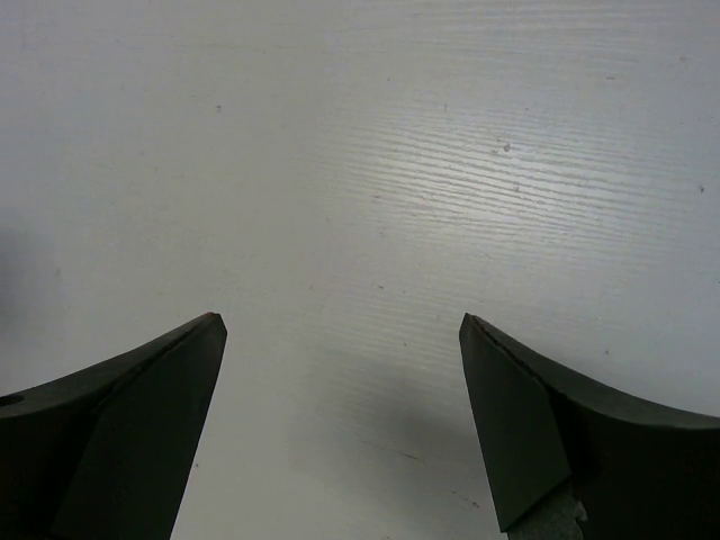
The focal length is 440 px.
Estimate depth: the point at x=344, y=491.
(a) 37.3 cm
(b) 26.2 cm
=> (b) 26.2 cm
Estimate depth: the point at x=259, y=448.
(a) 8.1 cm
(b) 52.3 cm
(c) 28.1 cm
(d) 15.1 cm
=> (c) 28.1 cm
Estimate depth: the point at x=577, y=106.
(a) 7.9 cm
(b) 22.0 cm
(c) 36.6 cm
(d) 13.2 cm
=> (b) 22.0 cm
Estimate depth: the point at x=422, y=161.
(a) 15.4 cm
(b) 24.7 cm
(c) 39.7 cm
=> (b) 24.7 cm
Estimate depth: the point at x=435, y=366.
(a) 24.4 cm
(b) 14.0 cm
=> (a) 24.4 cm
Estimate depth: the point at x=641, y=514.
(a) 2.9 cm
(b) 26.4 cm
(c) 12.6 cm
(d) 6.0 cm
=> (d) 6.0 cm
